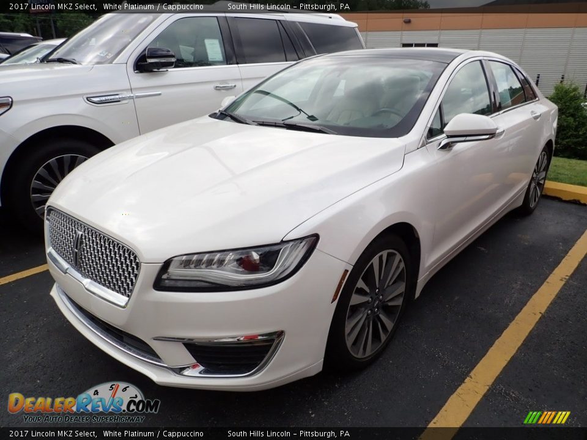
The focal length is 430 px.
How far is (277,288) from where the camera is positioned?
171 centimetres

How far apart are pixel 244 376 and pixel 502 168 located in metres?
2.63

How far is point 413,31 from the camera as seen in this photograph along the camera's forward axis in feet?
96.4

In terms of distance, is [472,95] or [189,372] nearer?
[189,372]

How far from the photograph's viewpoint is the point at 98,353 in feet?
8.02

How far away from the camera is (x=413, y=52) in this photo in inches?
128

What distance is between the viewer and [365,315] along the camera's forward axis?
7.25 ft

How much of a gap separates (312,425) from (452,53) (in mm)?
2708

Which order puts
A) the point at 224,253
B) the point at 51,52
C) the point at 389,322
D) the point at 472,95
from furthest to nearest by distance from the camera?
the point at 51,52, the point at 472,95, the point at 389,322, the point at 224,253

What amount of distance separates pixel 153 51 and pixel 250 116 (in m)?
1.51

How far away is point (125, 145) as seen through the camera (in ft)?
9.15

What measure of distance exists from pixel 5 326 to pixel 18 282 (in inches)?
24.0

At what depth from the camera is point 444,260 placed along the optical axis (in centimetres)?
286

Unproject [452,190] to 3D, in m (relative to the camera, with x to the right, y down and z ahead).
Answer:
(0.99, -0.18, 2.70)

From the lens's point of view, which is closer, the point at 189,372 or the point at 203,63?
the point at 189,372

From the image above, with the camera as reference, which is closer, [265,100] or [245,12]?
[265,100]

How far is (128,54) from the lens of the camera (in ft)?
13.4

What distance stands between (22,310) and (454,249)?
9.51 feet

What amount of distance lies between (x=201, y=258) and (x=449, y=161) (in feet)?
5.52

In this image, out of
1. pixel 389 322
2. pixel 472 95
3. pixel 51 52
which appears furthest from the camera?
pixel 51 52

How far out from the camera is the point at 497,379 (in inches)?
91.2

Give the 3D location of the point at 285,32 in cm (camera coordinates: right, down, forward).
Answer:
(-10, -233, 539)

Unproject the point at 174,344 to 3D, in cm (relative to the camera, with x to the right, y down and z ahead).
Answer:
(-49, 51, 178)
